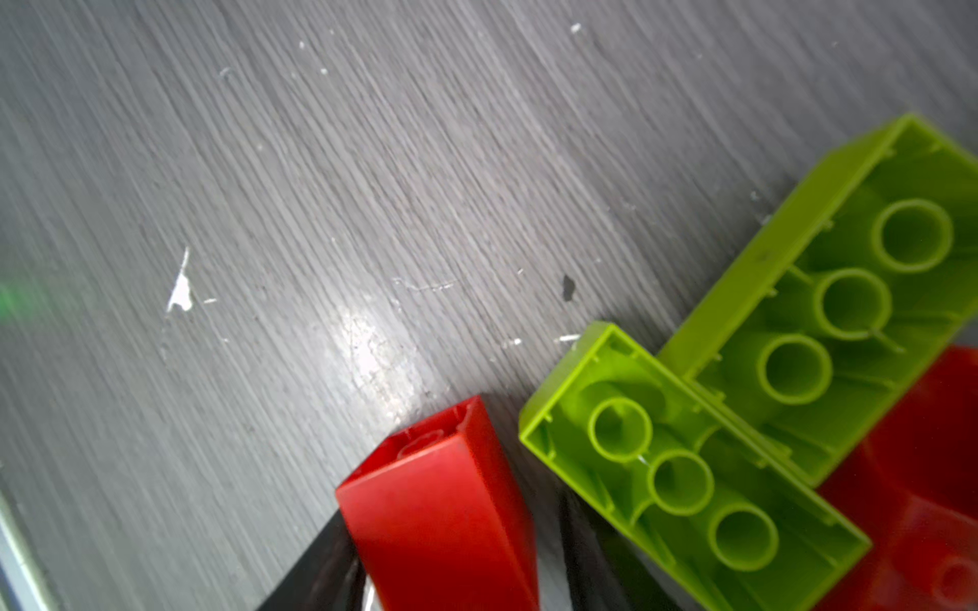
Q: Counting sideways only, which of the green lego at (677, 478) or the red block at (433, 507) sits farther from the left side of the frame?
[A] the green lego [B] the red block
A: A
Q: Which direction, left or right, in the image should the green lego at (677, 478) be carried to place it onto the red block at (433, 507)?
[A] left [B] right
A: A
